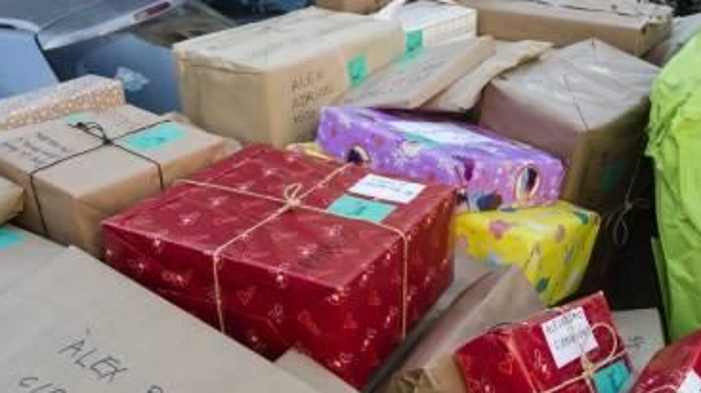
> Which would the camera see as farther away: the red wrapped gift at column 295, row 256 or the purple gift wrap at column 444, row 155?
The purple gift wrap.
> Which one is less deep in the scene, pixel column 354, row 134 or pixel column 537, row 372?
Pixel column 537, row 372.
> What distance separates the red wrapped gift at column 295, row 256 from the purple gift wrap at column 444, row 155?
About 0.42 m.
